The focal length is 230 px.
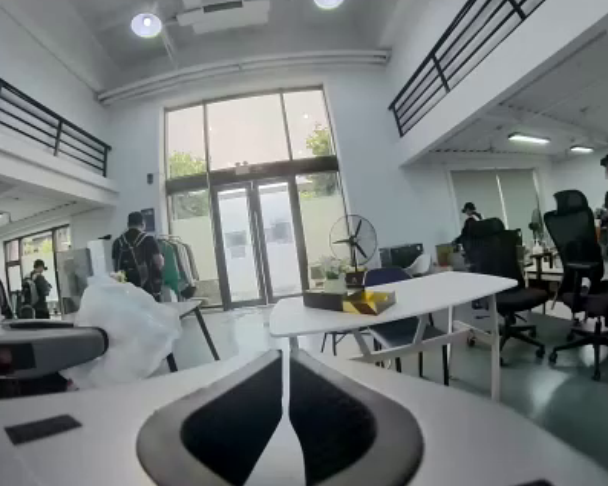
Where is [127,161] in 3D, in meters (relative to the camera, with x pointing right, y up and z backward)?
(-3.536, 1.641, -3.791)

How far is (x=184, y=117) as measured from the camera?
422.3cm

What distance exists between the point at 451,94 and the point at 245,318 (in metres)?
4.542

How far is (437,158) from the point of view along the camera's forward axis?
4408 mm

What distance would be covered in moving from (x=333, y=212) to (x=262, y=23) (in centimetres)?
408.7

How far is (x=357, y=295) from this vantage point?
3.571ft

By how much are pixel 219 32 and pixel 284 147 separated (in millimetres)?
2907

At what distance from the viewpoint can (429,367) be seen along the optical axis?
1.595 meters

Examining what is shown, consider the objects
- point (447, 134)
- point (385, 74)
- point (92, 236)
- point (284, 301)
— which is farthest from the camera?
point (385, 74)

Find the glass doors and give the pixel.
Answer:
(251, 238)

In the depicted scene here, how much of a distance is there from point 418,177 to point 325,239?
229.7 cm

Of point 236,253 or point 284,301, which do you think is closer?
point 284,301

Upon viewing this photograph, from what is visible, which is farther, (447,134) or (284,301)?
(447,134)

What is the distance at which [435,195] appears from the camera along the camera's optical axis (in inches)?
172.24

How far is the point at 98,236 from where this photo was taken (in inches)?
143.39

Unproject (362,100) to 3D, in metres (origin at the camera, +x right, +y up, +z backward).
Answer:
(1.242, 2.960, -4.322)

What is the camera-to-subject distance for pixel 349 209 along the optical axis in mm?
4201

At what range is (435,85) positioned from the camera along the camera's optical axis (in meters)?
2.936
